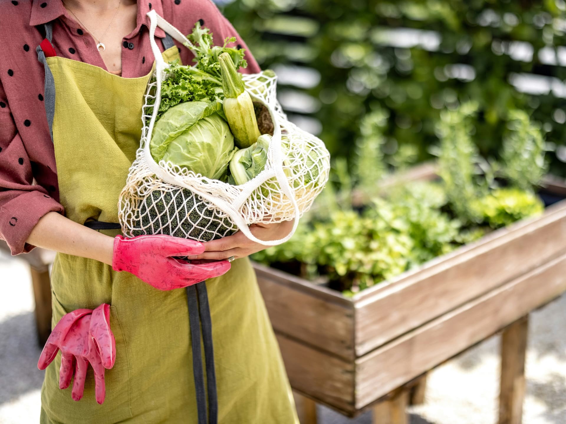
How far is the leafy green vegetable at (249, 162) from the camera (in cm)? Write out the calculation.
Opposite edges: (229, 167), (271, 139)
Actual size ≈ 10.5 cm
Size in pixels = √((271 − 229)² + (167 − 139)²) = 50 px
Focal length ≈ 590 px
Distance = focal length × actual size ÷ size in pixels = 590 × 10.5 ÷ 50 = 123.9 cm
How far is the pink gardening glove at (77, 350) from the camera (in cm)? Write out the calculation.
Opposite edges: (77, 309), (76, 401)
Actual size ≈ 19.6 cm
Size in pixels = √((77 − 76)² + (401 − 309)²) = 92 px
Distance = focal length × actual size ÷ size in pixels = 590 × 19.6 ÷ 92 = 125.7 cm
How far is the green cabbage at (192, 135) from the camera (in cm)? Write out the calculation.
Opposite edges: (149, 143), (234, 143)
Actual size ≈ 17.1 cm
Size in pixels = 234 − 149 = 85 px
Distance = focal length × actual size ÷ size in pixels = 590 × 17.1 ÷ 85 = 118.7 cm
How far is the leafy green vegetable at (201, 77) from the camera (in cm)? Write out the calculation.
Opposite edges: (211, 33), (155, 121)
Actual size ≈ 22.4 cm
Size in pixels = √((211 − 155)² + (121 − 33)²) = 104 px
Distance = focal length × actual size ÷ size in pixels = 590 × 22.4 ÷ 104 = 127.1 cm
